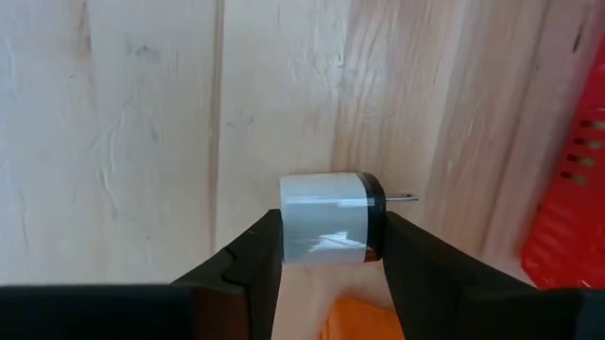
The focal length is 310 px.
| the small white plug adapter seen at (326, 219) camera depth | 9.8 cm |
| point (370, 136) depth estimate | 12.2 cm |
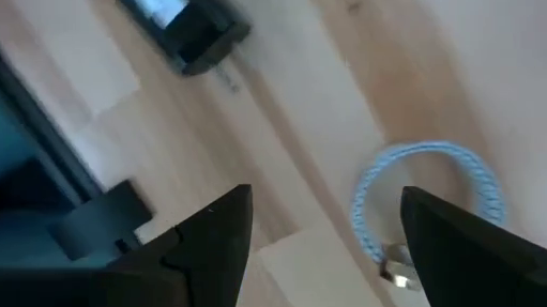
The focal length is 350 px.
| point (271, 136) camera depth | 16.6 cm |
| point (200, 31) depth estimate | 12.6 cm |
